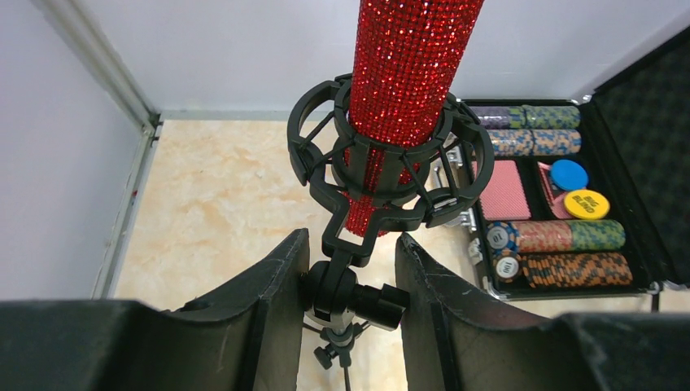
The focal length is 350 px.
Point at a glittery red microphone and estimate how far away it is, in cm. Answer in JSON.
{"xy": [412, 32], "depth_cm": 10.0}
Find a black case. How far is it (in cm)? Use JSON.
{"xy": [633, 156], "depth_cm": 47.5}
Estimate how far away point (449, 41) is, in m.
0.103
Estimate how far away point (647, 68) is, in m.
0.478
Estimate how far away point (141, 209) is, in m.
0.475
